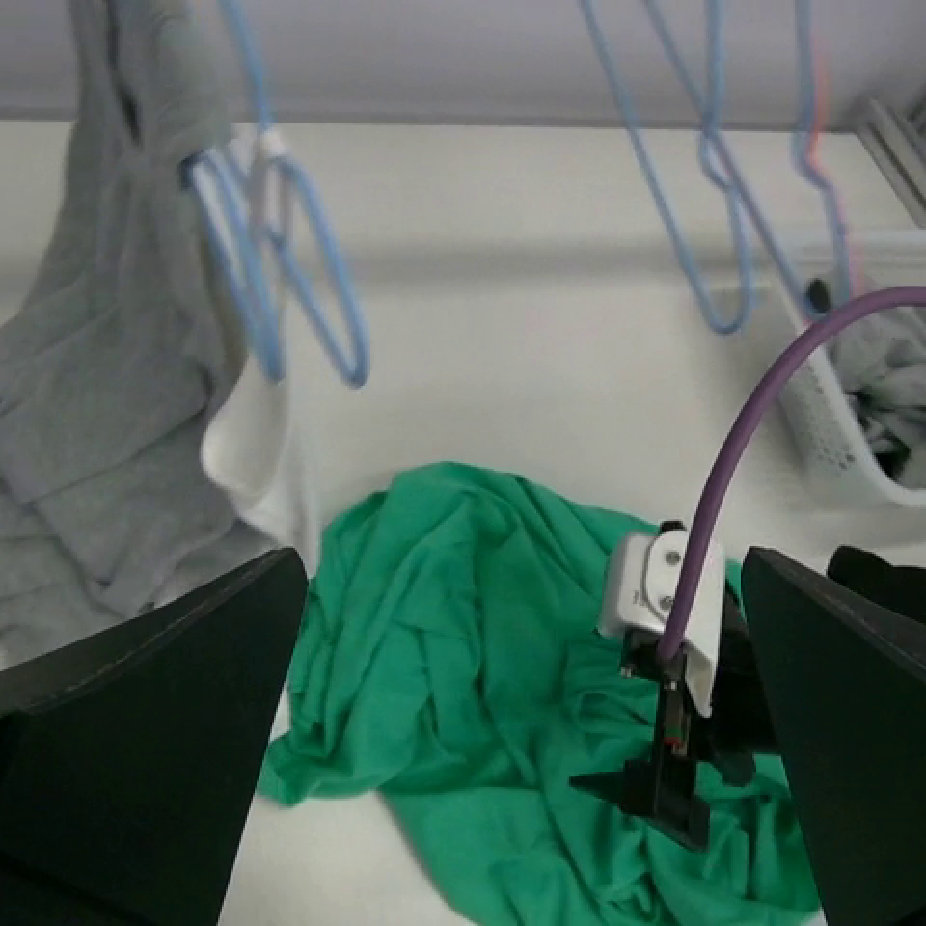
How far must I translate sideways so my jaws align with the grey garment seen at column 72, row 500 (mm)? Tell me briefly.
About 251mm left, I think.
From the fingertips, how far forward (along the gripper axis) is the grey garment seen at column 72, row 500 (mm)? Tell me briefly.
Around 170mm to go.
